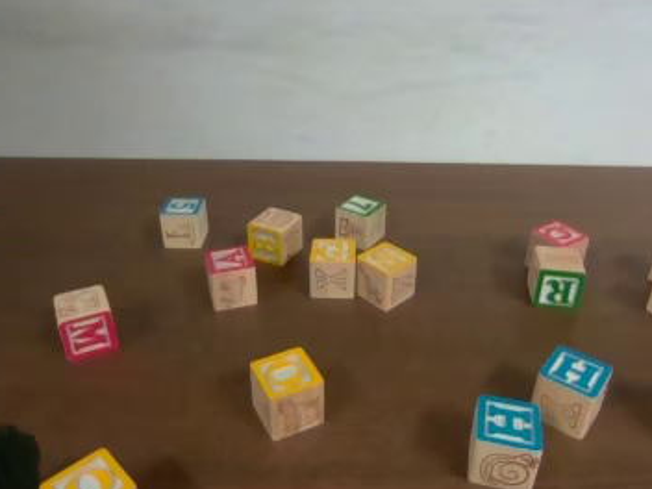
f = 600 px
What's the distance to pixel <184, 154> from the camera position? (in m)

0.63

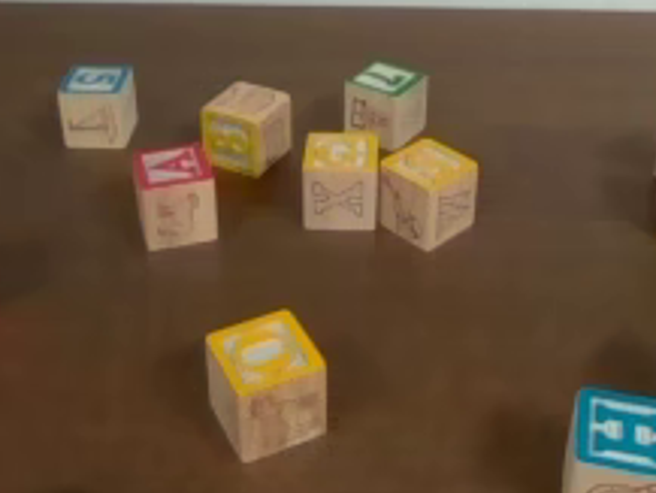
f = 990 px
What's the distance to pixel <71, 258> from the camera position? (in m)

0.41

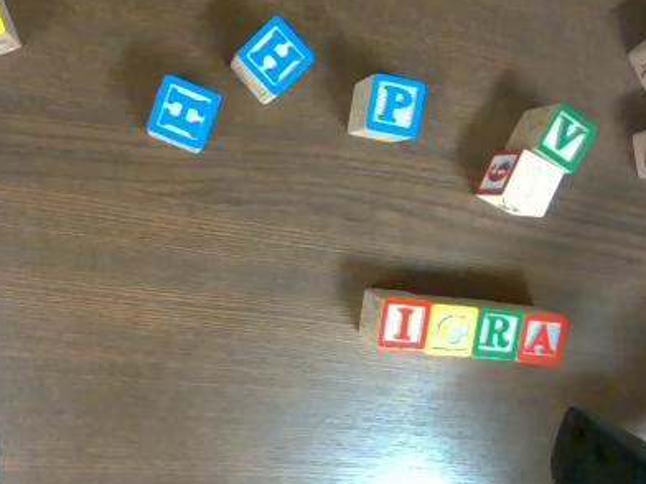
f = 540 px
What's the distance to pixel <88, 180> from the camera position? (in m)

0.28

